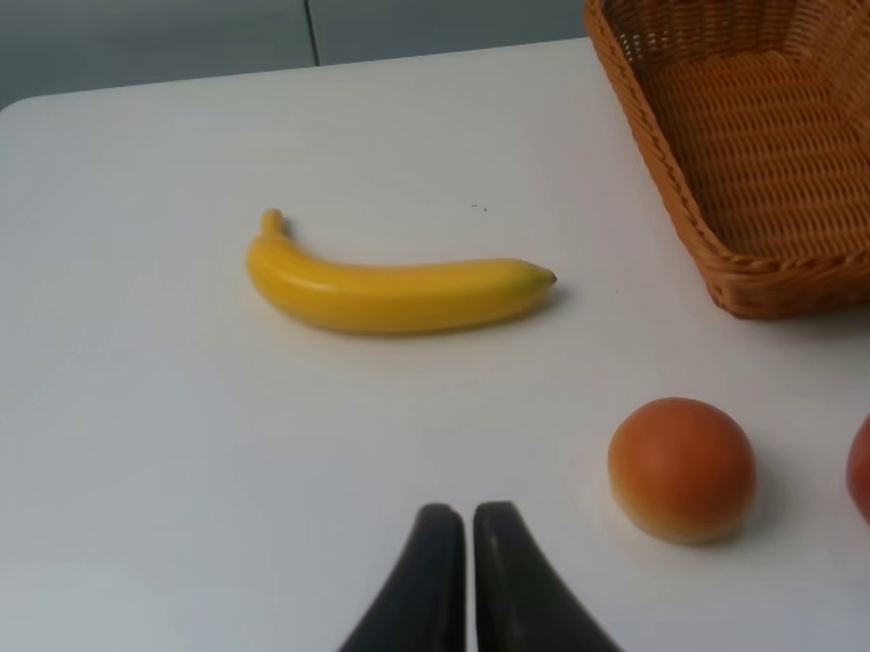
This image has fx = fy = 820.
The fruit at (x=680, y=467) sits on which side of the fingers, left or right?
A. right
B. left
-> A. right
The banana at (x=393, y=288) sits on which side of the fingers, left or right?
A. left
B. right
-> A. left
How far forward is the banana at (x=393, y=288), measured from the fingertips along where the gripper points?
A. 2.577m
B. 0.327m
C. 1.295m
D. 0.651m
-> B. 0.327m
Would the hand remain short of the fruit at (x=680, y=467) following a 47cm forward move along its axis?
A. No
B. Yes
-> A. No
